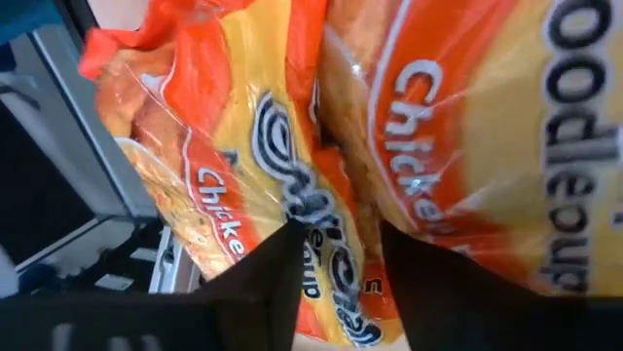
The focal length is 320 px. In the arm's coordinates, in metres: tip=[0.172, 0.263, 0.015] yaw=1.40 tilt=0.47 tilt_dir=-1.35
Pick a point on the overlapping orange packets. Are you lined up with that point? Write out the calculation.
Overlapping orange packets: at (331, 211)
Where the gripper would land: (346, 231)
Error right in the image ~ 0.001 m
Error up in the image ~ 0.019 m
Image right, in the arm's axes = (cos(yaw), sin(yaw)) = (cos(1.40), sin(1.40)) = (0.170, 0.985)
Image up, in the arm's axes = (-sin(yaw), cos(yaw)) = (-0.985, 0.170)
Move = error right * image right + error up * image up = 0.001 * (0.170, 0.985) + 0.019 * (-0.985, 0.170) = (-0.019, 0.004) m
New position = tip + move = (0.172, 0.263) + (-0.019, 0.004) = (0.153, 0.267) m
Length of the move = sqrt((-0.019)**2 + 0.004**2) = 0.019 m
Lined up (within 0.02 m)? 0.019 < 0.02, so yes
